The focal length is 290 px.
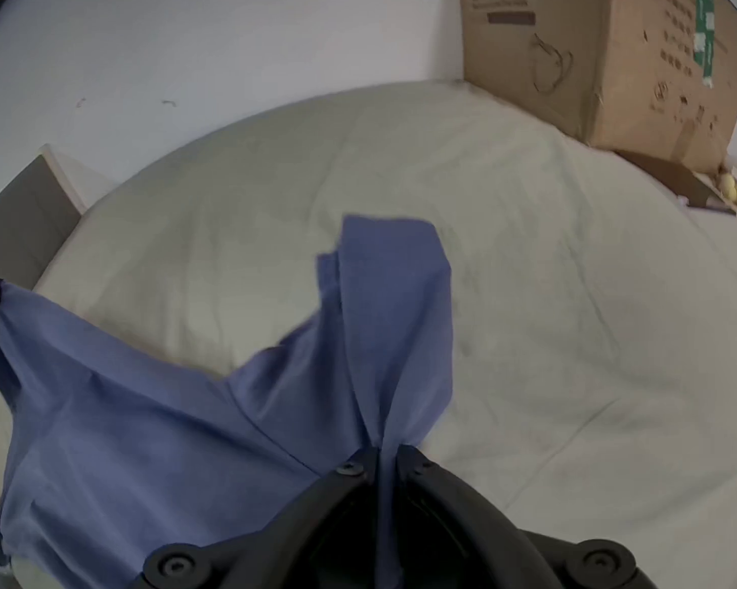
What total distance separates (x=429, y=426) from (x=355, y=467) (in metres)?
0.070

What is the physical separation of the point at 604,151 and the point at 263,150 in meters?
0.584

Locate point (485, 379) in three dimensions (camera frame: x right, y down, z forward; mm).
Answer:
(68, 48, 152)

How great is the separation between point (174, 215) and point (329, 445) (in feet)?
1.372

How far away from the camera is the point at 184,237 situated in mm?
314

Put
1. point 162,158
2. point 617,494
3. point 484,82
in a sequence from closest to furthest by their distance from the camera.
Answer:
point 617,494 → point 484,82 → point 162,158

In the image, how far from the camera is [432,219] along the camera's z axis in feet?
0.807

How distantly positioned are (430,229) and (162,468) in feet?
0.891

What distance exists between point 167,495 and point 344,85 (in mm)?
995

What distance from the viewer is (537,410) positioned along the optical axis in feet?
0.439

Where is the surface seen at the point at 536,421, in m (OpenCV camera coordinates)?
(0.093, 0.069, 0.130)

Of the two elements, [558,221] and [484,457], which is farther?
[558,221]

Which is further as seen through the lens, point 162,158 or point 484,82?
point 162,158

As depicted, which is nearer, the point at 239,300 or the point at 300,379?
the point at 300,379

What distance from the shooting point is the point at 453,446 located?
132 mm

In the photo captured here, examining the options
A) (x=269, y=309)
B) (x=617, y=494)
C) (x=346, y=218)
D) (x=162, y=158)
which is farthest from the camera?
(x=162, y=158)

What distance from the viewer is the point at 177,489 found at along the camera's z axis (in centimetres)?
12.8

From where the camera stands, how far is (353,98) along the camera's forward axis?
624 mm

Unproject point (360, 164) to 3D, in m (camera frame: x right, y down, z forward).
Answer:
(-0.011, -0.163, 0.338)

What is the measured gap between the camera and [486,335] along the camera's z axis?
0.555ft

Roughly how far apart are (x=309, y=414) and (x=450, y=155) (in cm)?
33.4

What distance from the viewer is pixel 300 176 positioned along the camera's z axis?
346 mm

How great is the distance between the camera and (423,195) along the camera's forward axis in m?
0.274
